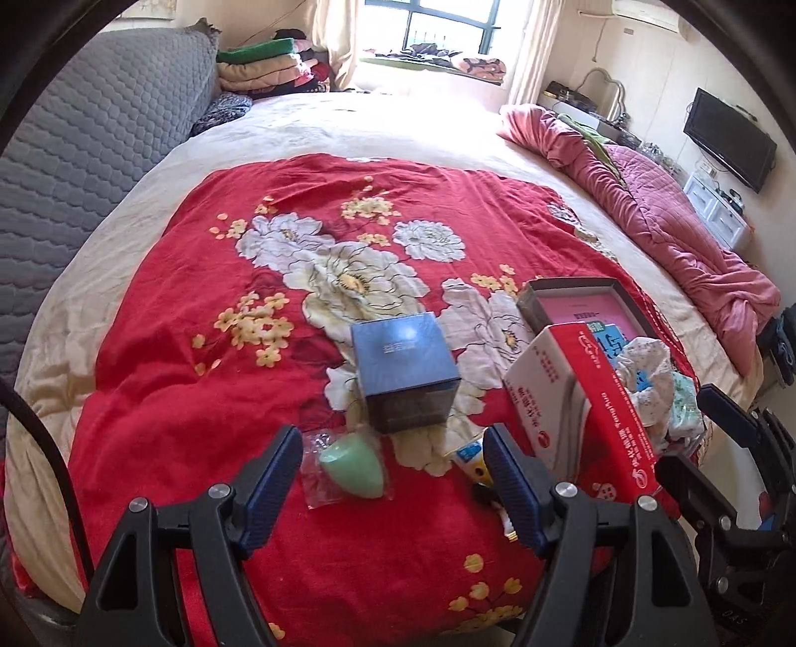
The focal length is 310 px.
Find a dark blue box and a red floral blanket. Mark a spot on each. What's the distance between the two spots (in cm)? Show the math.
Dark blue box: pixel (406, 371), depth ≈ 22.7 cm
Red floral blanket: pixel (209, 398), depth ≈ 24.2 cm
Gap in the image plane ≈ 18.1 cm
Depth gap = 24.2 - 22.7 = 1.5 cm
Straight-line distance = sqrt(gap in the image plane^2 + depth gap^2) = sqrt(18.1^2 + 1.5^2) = 18.2 cm
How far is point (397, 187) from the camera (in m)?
0.512
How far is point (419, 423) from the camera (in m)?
0.263
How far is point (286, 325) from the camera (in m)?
0.305
